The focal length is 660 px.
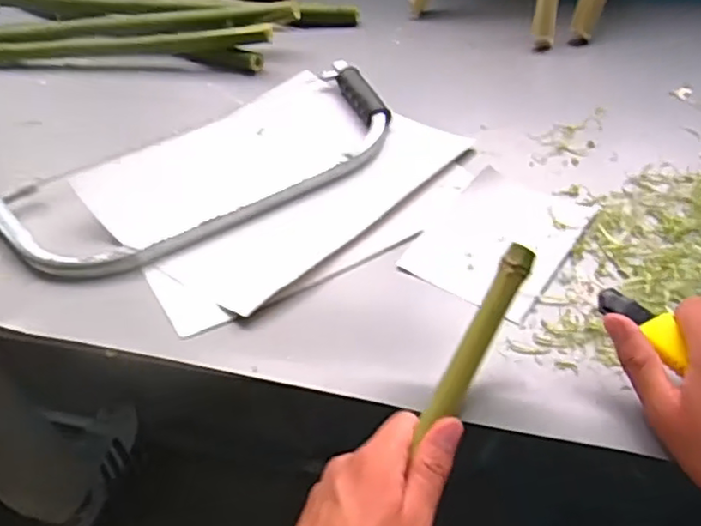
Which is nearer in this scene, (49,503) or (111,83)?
(111,83)

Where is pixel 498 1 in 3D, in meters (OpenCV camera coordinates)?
(0.198, -0.348, 0.850)

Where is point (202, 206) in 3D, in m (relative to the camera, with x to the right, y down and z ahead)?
(-0.122, -0.049, 0.589)

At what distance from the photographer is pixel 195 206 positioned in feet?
1.939

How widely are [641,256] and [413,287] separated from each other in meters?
0.179

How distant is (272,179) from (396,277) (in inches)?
6.34

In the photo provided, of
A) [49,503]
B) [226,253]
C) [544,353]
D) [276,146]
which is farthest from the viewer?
[49,503]

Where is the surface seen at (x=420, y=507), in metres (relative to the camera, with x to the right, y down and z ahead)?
(0.040, 0.134, 0.358)

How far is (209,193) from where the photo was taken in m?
0.598

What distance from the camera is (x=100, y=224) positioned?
0.585 meters

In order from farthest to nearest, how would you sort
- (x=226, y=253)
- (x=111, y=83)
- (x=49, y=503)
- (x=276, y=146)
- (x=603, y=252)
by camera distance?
1. (x=49, y=503)
2. (x=111, y=83)
3. (x=276, y=146)
4. (x=226, y=253)
5. (x=603, y=252)

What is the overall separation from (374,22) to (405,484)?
626 mm

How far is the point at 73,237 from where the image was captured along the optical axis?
57.7 cm

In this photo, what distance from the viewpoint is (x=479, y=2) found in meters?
0.846

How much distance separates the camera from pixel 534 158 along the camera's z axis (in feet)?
1.957

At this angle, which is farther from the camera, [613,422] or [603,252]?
[603,252]

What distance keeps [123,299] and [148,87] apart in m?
0.338

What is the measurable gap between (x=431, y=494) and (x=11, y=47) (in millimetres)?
770

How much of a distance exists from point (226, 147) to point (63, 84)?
0.272 metres

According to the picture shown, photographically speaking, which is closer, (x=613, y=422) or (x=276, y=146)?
(x=613, y=422)

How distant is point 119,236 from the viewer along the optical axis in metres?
0.578

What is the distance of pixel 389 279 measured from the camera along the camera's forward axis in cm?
51.0

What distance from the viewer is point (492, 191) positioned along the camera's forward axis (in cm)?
56.5
